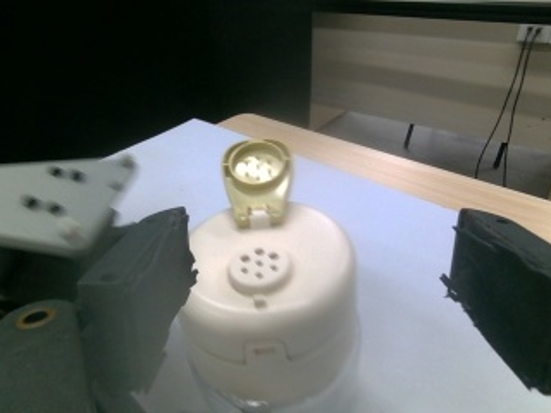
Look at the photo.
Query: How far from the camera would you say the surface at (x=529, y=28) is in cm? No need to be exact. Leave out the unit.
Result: 109
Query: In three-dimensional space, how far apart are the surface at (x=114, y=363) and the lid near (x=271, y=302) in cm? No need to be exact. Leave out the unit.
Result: 7
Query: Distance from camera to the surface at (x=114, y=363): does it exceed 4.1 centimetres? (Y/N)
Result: Y
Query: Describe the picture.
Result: A container with a white perforated top and an open cream flip cap stands on a pale surface between dark gripper fingers.
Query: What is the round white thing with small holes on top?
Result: a shaker-style container top
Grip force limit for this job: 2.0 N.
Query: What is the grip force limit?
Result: The grip force limit is 2.0 N.
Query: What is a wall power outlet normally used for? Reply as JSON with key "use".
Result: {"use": "supplying electricity to plugged-in devices"}
